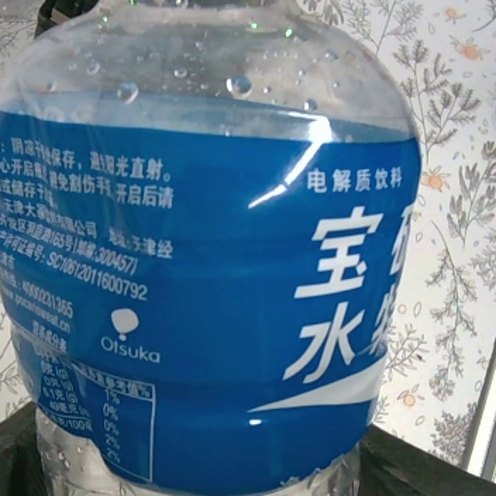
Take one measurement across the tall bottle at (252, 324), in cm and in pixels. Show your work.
Real size ≈ 5.2 cm
Edges: (16, 324), (386, 324)
Apparent size = 386 - 16 = 370 px
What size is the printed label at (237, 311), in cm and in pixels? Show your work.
Real size ≈ 5.4 cm
Edges: (3, 295), (388, 322)
Apparent size = √((388 - 3)² + (322 - 295)²) = 386 px
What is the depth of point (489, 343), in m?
0.377
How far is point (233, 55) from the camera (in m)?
0.065
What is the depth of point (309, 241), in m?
0.062
